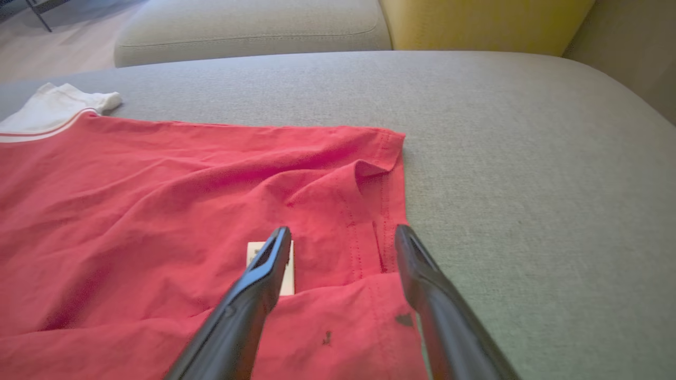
The spot at column 322, row 233 appears at a camera distance of 158 mm.
The spot at column 544, row 238 appears at a camera distance of 164 mm.
The spot at column 561, row 153 appears at a camera distance of 207 mm.
The spot at column 403, row 84 appears at a camera distance of 266 mm.
The spot at column 95, row 45 appears at a camera distance of 1264 mm.
